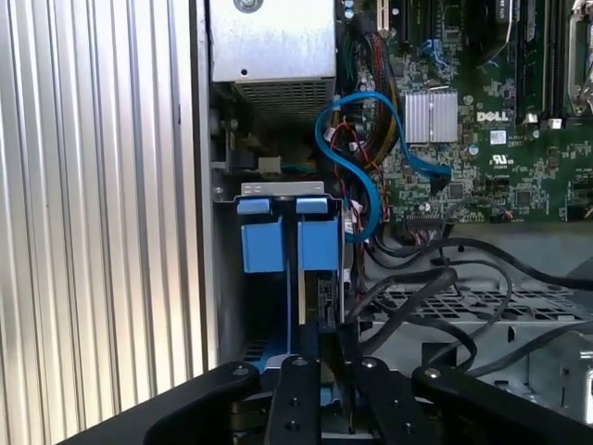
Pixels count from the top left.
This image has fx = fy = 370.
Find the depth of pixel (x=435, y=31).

31 centimetres

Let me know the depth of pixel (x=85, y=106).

36 centimetres

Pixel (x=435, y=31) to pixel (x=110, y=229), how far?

35 centimetres

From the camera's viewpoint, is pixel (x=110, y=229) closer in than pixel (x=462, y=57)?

nope

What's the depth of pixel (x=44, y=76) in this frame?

36 centimetres

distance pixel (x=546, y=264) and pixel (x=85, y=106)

46 centimetres

